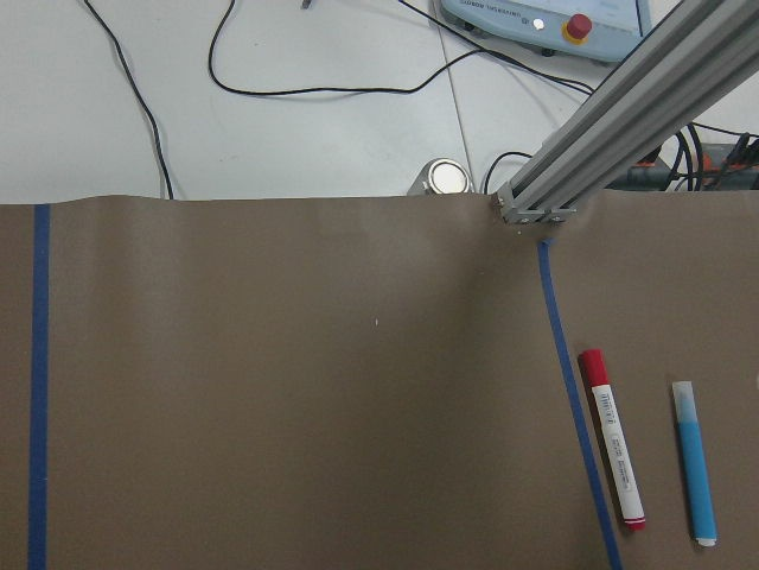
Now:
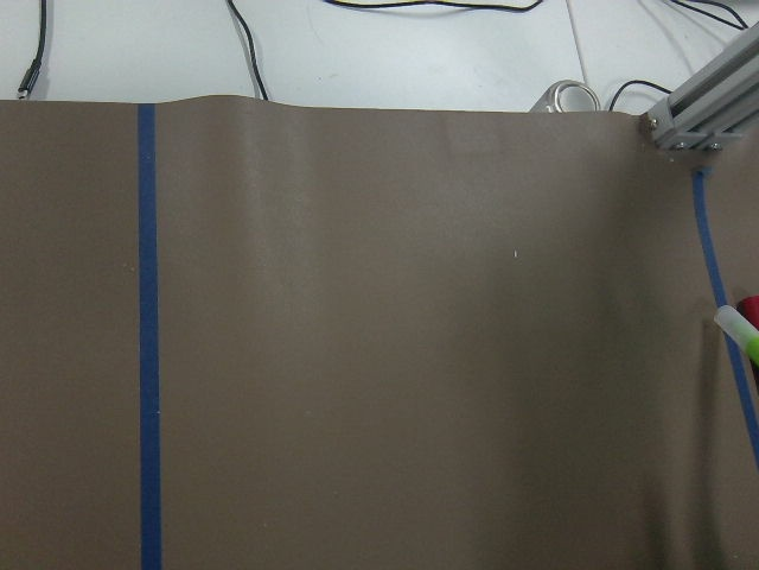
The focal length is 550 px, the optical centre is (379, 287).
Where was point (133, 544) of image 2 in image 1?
out of view
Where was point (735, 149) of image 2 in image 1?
[576, 219]
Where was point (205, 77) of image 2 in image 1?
[114, 164]
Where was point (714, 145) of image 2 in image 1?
[556, 218]
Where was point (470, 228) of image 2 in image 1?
[335, 301]
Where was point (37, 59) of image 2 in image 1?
out of view
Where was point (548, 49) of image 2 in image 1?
[433, 126]
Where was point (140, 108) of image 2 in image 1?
[36, 208]
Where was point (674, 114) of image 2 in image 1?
[515, 195]
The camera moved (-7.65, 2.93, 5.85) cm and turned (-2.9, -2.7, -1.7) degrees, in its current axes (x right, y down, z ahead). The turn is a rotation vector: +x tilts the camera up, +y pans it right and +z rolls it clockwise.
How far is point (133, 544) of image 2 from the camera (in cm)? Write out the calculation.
In image 1: out of view, so can't triangulate
Depth by eye ≈ 29.0 cm
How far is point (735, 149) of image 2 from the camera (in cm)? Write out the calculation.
In image 1: (576, 219)
Lens distortion: small
Corrected for the turn = (576, 219) rotated by (2.9, 2.7, 1.7) degrees = (610, 195)
Parallax in x = 610 − 735 = -125 px
Pixels from centre = 610 − 379 = 231 px
Depth = (focal length × move right − pixels from centre × move ahead) ÷ parallax = (550 × (-7.65) − 231 × 5.85) ÷ (-125) = (-4207.5 − 1351.35) ÷ (-125) = -5558.85 ÷ (-125) = 44.5 cm
